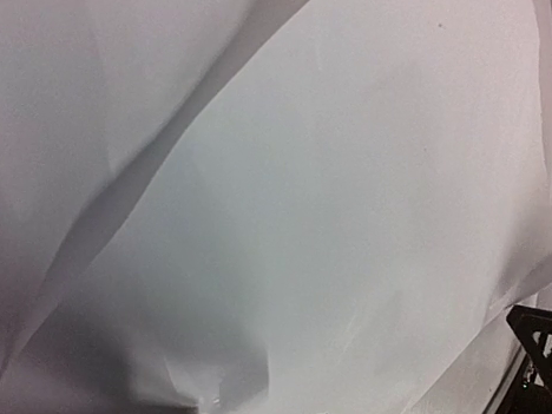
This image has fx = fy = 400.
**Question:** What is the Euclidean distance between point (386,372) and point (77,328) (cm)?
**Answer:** about 13.5 cm

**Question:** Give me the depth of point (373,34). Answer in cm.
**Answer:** about 12.1 cm

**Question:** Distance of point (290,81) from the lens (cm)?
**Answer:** about 9.9 cm

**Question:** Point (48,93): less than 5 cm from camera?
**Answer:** no

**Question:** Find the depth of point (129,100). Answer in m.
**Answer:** about 0.071 m

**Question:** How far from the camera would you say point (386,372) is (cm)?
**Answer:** about 16.0 cm

